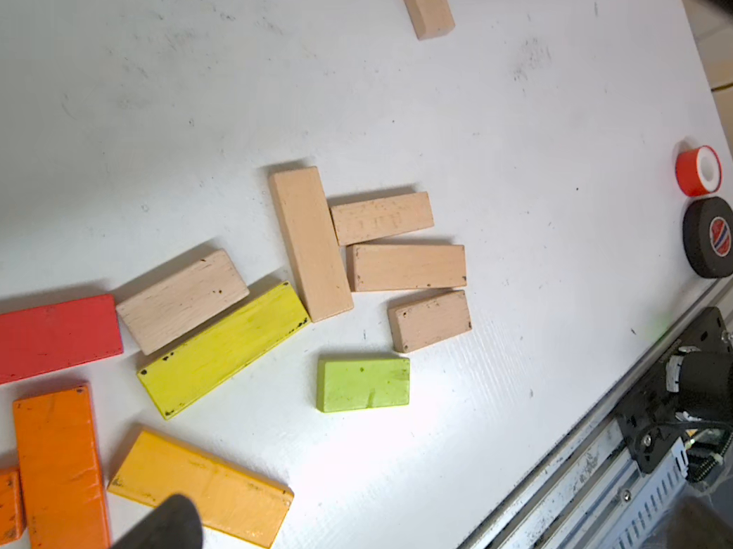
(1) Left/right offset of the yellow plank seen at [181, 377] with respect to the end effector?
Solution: 134 mm to the left.
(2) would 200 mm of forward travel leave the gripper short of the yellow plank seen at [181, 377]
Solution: No.
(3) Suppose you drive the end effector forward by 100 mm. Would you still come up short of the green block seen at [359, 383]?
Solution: Yes.
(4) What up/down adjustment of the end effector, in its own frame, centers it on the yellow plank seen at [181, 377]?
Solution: 78 mm down.
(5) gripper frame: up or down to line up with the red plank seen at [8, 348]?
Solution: Down.
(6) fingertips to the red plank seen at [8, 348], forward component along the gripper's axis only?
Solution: About 110 mm.
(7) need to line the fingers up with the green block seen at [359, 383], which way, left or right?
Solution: Left.
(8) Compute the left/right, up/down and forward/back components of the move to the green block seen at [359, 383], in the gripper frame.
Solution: 47 mm to the left; 114 mm down; 169 mm forward.
